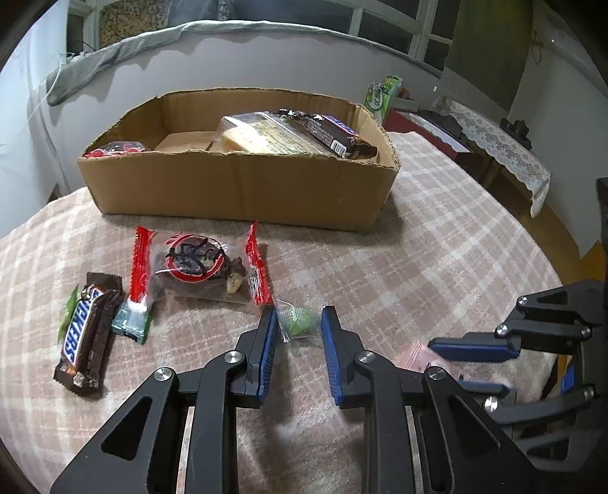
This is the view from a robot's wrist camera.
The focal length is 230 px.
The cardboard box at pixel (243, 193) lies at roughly 0.149 meters from the camera.
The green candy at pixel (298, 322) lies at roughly 0.122 meters from the camera.
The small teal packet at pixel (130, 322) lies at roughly 0.109 meters from the camera.
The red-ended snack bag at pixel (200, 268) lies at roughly 0.115 meters from the camera.
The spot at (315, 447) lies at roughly 0.086 meters from the camera.
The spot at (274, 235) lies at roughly 0.171 meters from the camera.
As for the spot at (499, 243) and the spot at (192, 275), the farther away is the spot at (499, 243).
